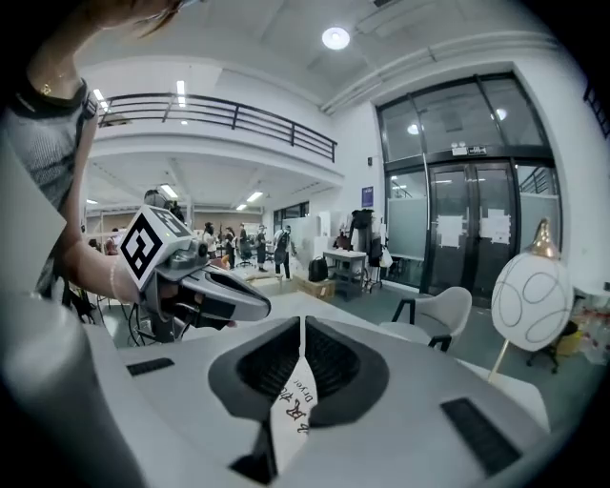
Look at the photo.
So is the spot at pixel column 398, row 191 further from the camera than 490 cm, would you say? No
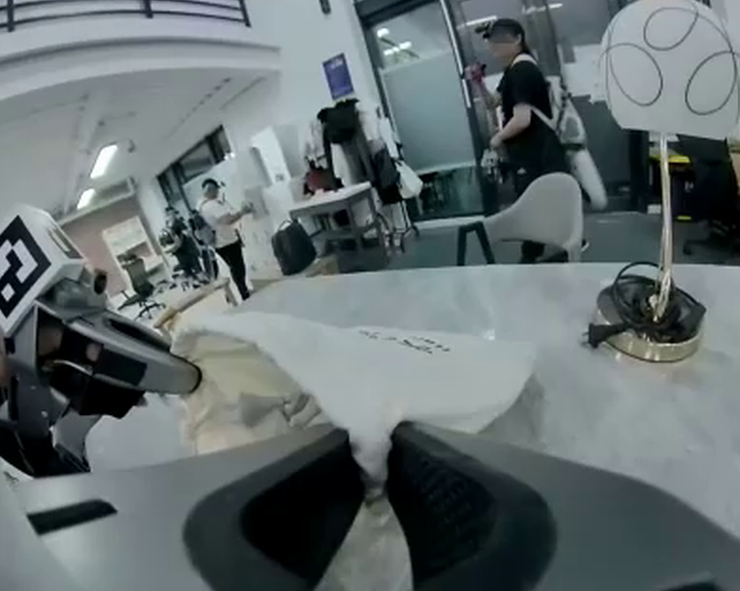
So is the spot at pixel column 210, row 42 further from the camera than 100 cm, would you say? Yes
